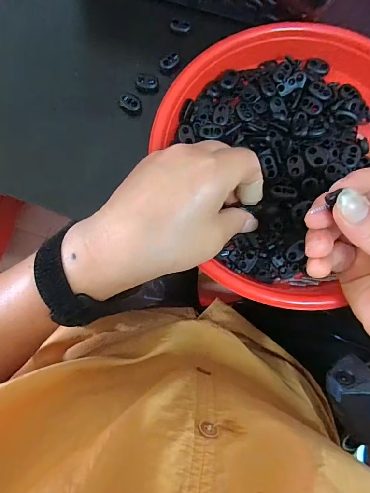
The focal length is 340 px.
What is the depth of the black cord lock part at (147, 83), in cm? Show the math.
Endpoints: (135, 83), (159, 83)
Real span ≈ 2.3 cm
Span in pixels = 159 - 135 = 24 px
Distance from the camera = focal length × real span / span in pixels = 340 × 2.3 / 24 = 32.6 cm
